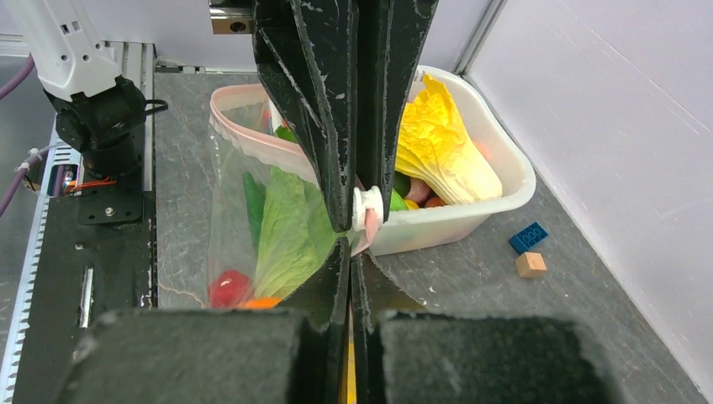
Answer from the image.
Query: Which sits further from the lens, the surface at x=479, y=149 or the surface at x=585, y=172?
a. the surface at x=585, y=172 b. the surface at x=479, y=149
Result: a
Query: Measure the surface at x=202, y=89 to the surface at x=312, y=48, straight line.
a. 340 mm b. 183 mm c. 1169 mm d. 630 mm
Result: d
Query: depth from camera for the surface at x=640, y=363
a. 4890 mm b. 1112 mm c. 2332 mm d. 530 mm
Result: d
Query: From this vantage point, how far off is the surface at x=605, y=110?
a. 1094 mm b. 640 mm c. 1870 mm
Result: b
